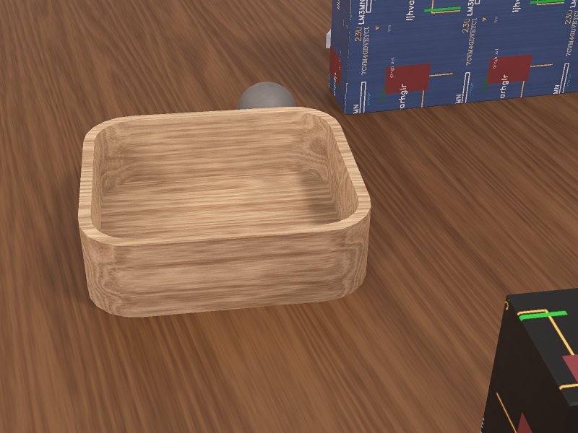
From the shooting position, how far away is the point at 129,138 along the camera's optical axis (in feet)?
2.296

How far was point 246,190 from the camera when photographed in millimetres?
714

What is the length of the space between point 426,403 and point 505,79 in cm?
40.9

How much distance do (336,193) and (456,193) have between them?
10.2cm

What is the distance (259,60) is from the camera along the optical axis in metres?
0.921

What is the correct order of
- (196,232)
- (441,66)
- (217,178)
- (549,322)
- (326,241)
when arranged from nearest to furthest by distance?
(549,322)
(326,241)
(196,232)
(217,178)
(441,66)

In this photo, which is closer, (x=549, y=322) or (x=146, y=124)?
(x=549, y=322)

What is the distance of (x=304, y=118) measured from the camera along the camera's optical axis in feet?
2.330

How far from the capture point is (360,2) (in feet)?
2.517

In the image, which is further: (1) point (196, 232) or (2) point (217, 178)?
(2) point (217, 178)

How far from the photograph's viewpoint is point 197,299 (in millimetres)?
590

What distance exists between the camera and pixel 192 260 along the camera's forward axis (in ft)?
1.876

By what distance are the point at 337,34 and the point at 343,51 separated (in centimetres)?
2.2

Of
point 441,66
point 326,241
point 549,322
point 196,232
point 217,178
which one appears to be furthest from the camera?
point 441,66

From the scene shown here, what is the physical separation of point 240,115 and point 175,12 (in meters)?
0.365

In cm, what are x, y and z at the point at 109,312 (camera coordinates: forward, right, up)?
(59.4, -11.7, -6.3)

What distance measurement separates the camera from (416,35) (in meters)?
0.797

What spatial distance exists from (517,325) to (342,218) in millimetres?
330

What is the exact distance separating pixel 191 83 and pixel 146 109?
6.5cm

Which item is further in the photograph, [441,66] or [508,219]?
[441,66]

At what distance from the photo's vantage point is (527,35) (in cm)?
82.2

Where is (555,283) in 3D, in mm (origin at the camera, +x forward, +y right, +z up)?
(626, 183, -46)

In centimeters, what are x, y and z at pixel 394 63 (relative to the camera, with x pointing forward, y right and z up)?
(80.7, 9.3, 13.5)
